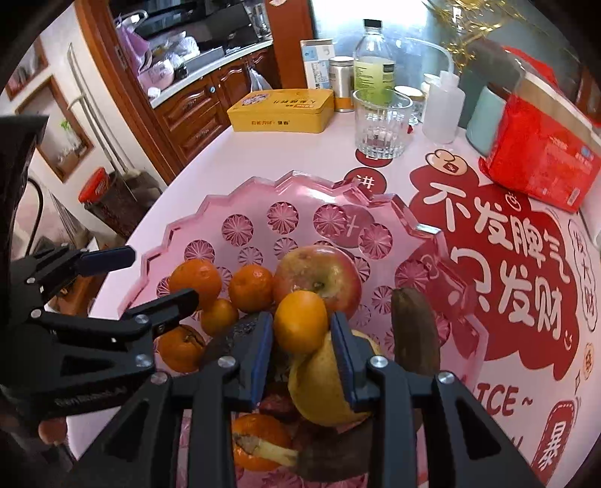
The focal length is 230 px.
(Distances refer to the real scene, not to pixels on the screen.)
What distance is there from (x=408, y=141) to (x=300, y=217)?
257mm

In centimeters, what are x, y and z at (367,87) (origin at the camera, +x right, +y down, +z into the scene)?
(11.0, -28.3, 29.2)

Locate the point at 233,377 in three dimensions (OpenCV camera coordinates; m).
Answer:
(-0.025, 0.044, 0.074)

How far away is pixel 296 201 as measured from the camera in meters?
0.200

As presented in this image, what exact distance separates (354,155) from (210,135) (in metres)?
1.216

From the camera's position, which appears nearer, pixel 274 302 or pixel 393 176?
pixel 274 302

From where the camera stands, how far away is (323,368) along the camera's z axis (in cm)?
11.2

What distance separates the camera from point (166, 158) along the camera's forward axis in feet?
2.918

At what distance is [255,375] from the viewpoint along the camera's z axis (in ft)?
0.248

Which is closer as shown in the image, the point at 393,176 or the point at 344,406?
the point at 344,406

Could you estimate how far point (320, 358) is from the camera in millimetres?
115

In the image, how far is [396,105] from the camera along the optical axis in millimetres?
309

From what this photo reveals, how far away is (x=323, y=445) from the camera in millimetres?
96

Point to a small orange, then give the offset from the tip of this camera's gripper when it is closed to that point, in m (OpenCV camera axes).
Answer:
(301, 323), offset (-0.001, -0.004, -0.017)

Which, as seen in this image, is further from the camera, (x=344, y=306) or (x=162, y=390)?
(x=344, y=306)

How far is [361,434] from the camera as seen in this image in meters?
0.096

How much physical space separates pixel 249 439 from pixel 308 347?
6.5cm

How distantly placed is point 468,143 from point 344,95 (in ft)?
0.826

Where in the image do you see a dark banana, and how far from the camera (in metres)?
[413, 330], 0.118 metres

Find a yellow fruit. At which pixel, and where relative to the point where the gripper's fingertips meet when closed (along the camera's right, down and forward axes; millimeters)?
(319, 383), offset (9, 30, -19)
